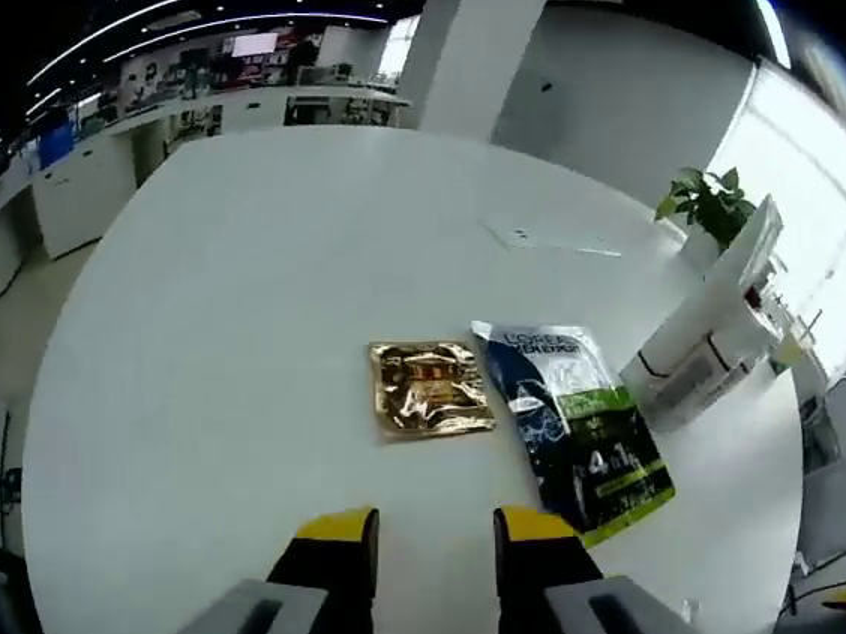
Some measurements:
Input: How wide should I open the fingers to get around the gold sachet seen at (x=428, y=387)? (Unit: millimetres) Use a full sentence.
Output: The true width of the gold sachet seen at (x=428, y=387) is 61 mm.
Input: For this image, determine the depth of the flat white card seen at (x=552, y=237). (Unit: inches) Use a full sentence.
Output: The camera sees the flat white card seen at (x=552, y=237) at a depth of 14.4 in.
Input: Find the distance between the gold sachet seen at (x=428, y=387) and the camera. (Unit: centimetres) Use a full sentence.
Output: The distance from the camera to the gold sachet seen at (x=428, y=387) is 16.7 cm.
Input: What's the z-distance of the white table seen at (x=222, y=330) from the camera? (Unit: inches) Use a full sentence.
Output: The white table seen at (x=222, y=330) is at a depth of 6.1 in.
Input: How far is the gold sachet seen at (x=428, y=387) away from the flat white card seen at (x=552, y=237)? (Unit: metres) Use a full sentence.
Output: In the real scene, the gold sachet seen at (x=428, y=387) and the flat white card seen at (x=552, y=237) are separated by 0.310 m, point to point.
